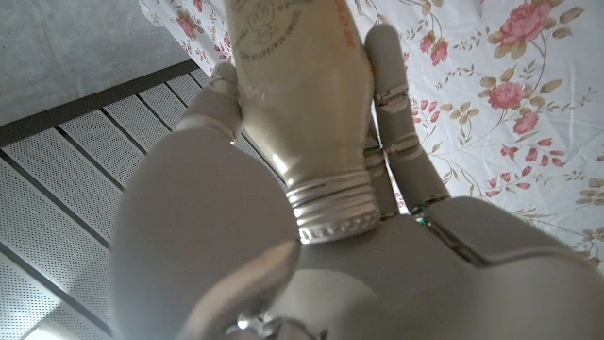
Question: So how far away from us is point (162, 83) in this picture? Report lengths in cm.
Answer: ~137.7 cm

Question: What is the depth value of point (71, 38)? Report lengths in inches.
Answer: ~33.3 in

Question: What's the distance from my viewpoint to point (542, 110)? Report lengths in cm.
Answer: ~39.1 cm

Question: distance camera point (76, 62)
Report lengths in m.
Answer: ~0.939 m

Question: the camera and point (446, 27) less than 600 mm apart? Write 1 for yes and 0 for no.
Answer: 1

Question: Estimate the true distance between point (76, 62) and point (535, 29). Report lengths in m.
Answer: ~1.518 m

